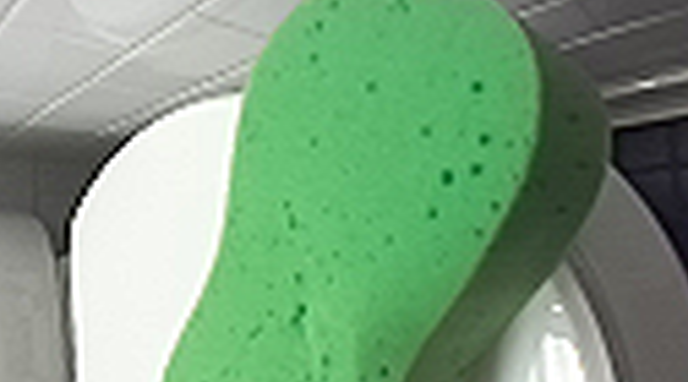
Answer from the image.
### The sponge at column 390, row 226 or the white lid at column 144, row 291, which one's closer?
the sponge

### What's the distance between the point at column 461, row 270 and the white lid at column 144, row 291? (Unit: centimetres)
about 31.1 cm

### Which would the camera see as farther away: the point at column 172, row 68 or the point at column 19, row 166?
the point at column 19, row 166

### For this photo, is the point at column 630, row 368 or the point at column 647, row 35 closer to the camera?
the point at column 630, row 368

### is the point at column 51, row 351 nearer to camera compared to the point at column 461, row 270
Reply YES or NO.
NO

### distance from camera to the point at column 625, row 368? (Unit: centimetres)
about 17.0 cm

